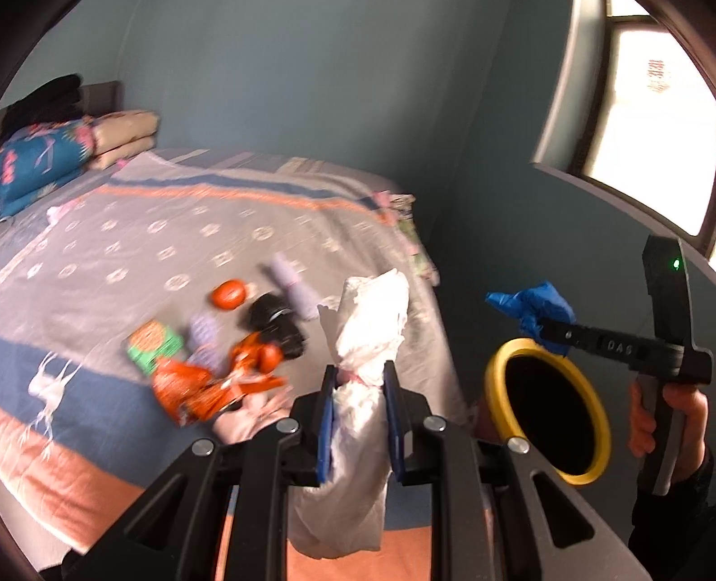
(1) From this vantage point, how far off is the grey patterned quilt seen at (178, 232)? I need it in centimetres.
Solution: 53.6 centimetres
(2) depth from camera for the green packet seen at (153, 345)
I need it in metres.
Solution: 0.275 metres
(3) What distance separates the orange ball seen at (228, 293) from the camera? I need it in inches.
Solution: 15.9 inches
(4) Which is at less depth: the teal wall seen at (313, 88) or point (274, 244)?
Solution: point (274, 244)
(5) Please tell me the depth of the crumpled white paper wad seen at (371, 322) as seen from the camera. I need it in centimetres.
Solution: 13.1 centimetres
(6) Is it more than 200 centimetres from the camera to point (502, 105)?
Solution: no
